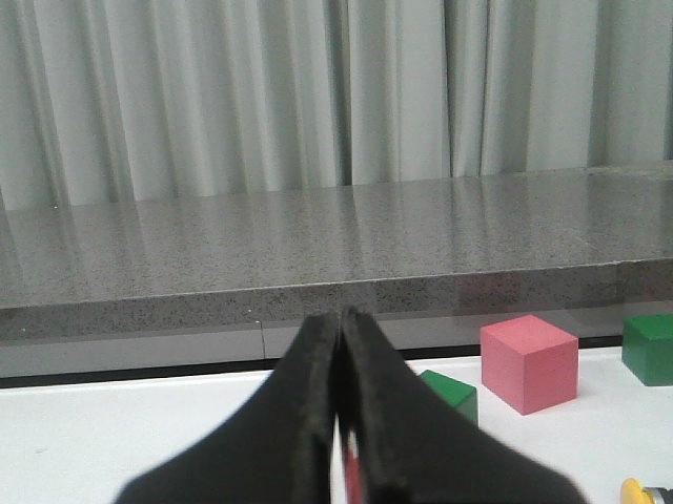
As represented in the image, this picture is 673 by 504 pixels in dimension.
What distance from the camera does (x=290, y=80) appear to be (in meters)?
1.146

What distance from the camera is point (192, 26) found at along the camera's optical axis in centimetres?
107.8

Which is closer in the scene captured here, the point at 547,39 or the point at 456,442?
the point at 456,442

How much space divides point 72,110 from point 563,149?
108.0 cm

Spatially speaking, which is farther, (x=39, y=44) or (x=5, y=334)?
(x=39, y=44)

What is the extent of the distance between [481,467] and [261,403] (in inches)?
1.33

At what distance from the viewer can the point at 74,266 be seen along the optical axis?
0.690 metres

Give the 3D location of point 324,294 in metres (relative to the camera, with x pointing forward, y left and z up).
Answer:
(0.546, 0.014, -0.070)

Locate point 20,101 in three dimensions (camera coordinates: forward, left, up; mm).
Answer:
(1132, 690, 278)

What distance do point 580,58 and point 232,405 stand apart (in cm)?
98.8

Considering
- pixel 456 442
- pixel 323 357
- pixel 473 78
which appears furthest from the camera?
pixel 473 78

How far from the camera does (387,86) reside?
113.5 cm

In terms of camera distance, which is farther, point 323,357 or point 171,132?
point 171,132

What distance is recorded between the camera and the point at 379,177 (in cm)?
117.8

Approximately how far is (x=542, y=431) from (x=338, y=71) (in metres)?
0.872

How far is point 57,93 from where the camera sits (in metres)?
1.109

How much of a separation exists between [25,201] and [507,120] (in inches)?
42.84

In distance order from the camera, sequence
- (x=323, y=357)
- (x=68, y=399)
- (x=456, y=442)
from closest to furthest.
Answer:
(x=456, y=442), (x=323, y=357), (x=68, y=399)

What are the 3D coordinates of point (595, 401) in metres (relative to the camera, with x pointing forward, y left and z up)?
(0.468, -0.232, -0.156)

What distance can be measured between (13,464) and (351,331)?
1.573 feet

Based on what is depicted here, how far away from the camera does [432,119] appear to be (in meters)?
1.118

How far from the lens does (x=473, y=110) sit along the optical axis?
111.1 centimetres

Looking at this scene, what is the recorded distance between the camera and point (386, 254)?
24.58 inches
